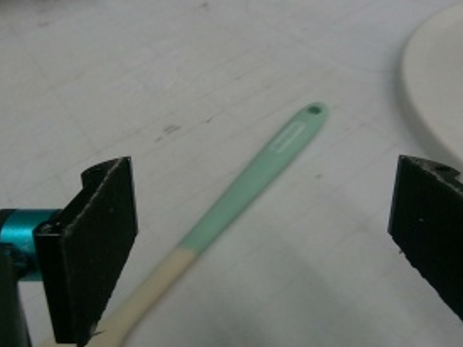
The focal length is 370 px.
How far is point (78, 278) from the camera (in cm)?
7.0
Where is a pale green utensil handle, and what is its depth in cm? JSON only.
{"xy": [278, 152], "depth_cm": 18.5}
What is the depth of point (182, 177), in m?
0.180
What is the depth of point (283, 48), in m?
0.245
